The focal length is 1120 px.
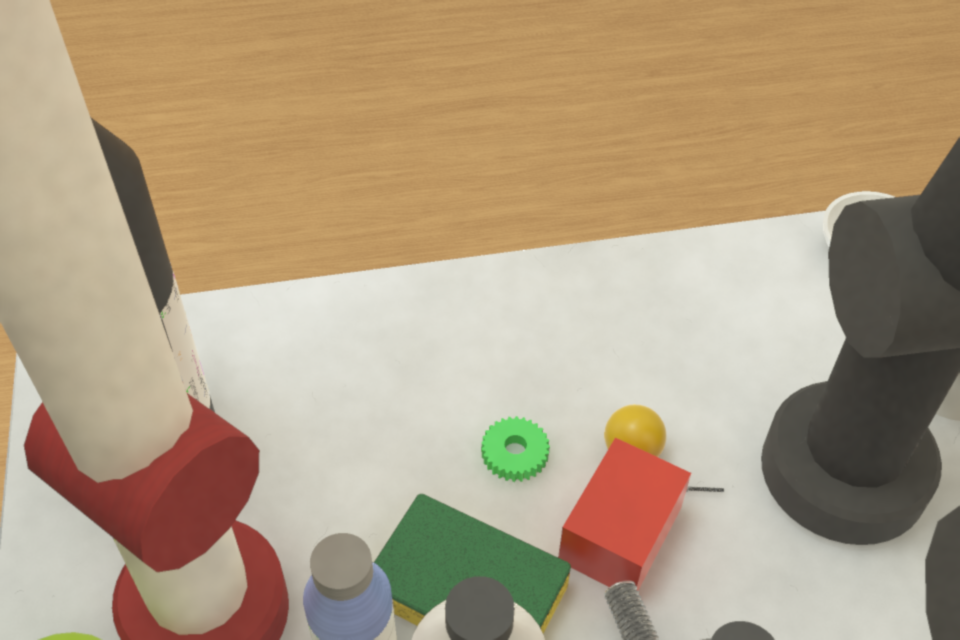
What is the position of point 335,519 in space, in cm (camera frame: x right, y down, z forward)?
(-9.0, 12.5, 70.1)

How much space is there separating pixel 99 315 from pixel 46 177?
0.069 metres

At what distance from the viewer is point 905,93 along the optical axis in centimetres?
215.2

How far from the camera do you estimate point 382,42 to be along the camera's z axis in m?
2.234

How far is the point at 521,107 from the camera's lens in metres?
2.113

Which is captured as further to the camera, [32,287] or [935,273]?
[935,273]

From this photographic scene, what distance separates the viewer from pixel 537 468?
72.1 cm

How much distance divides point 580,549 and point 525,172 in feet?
4.589

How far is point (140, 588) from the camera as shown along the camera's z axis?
589mm

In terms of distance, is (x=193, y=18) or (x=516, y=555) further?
(x=193, y=18)

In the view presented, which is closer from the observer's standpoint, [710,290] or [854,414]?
[854,414]

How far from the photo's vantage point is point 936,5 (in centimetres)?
233.5

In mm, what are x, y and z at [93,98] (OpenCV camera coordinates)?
(-730, -418, 2115)

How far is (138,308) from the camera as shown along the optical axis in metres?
0.430

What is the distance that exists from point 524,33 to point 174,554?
6.194ft

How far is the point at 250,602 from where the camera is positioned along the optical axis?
2.059 feet

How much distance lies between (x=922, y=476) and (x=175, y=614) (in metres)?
0.446
